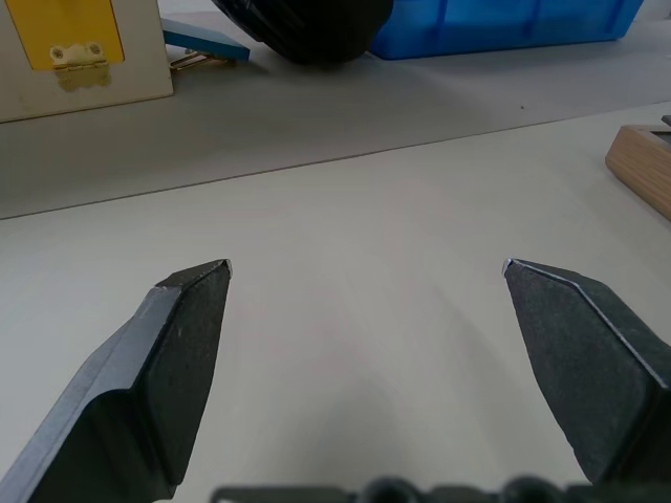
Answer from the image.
Q: Work out how far pixel (171, 366) is from the camera's viewpoint. In m, please.
A: Around 0.068 m
Q: Can you estimate how far pixel (437, 157) is from pixel (587, 435), in m?
A: Around 0.174 m
Q: need distance pixel (636, 220) to pixel (171, 366)
In m, please.
A: Around 0.207 m
Q: How far from pixel (580, 216) is pixel (173, 78), in m?
A: Around 0.263 m
Q: What's the distance from my viewpoint to pixel (437, 157), in m?
A: Around 0.222 m
